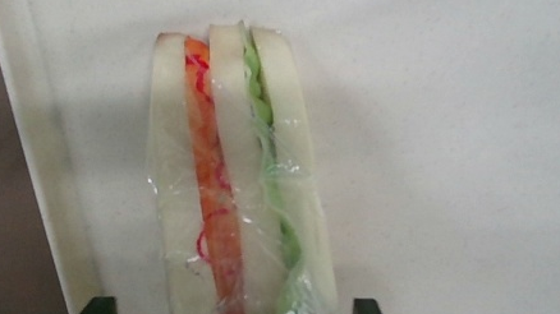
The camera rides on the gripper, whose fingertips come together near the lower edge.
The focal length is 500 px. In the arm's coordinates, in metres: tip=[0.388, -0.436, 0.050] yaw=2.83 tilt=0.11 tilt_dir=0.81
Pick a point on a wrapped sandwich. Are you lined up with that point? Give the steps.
Wrapped sandwich: at (239, 252)
Where the gripper would land: (237, 313)
Offset right in the picture ≈ 0.003 m
Offset up in the picture ≈ 0.027 m
Picture right, in the arm's axes = (cos(yaw), sin(yaw)) = (cos(2.83), sin(2.83)) = (-0.952, 0.307)
Picture up, in the arm's axes = (-sin(yaw), cos(yaw)) = (-0.307, -0.952)
Move = offset right · picture right + offset up · picture up = 0.003 · (-0.952, 0.307) + 0.027 · (-0.307, -0.952) = (-0.011, -0.025) m
New position = tip + move = (0.388, -0.436) + (-0.011, -0.025) = (0.377, -0.461) m
Length of the move = √((-0.011)² + (-0.025)²) = 0.027 m
Lined up (within 0.02 m)? 0.027 ≥ 0.02, so no
